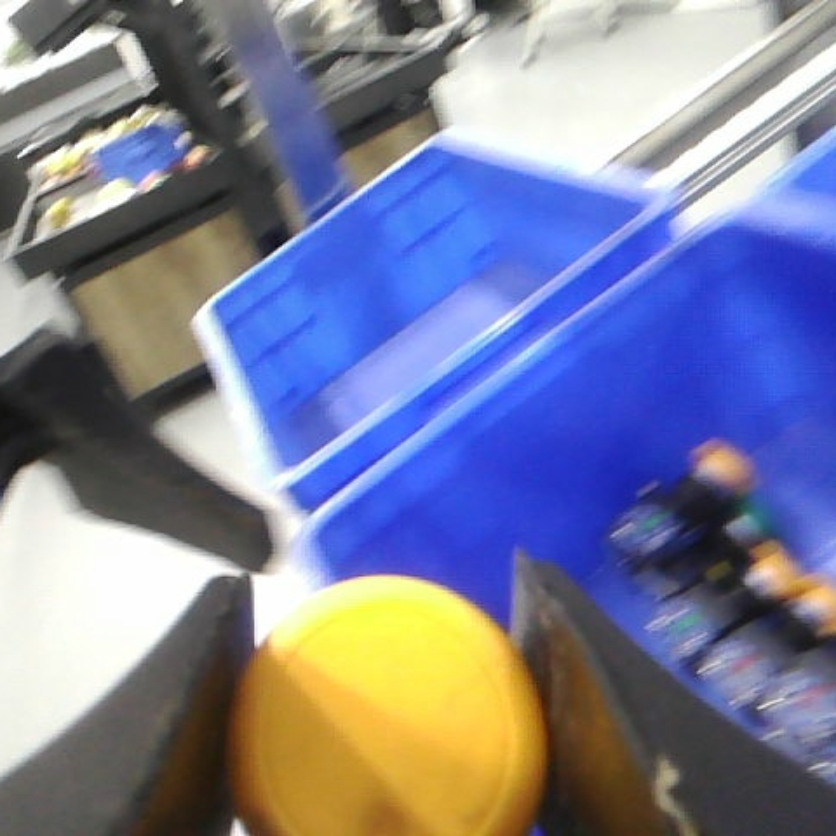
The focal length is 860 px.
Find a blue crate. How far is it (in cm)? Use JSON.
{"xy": [378, 317], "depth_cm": 95.0}
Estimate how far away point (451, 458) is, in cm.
49.7
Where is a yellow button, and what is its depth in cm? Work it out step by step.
Pixel: (391, 714)
Edges: (235, 706), (539, 706)
Size in pixels = 539 - 235 = 304 px
Physical size ≈ 3.4 cm
Depth = focal length × physical size / size in pixels = 860 × 3.4 / 304 = 9.6 cm
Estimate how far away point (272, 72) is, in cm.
86.6
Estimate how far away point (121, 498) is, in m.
0.226
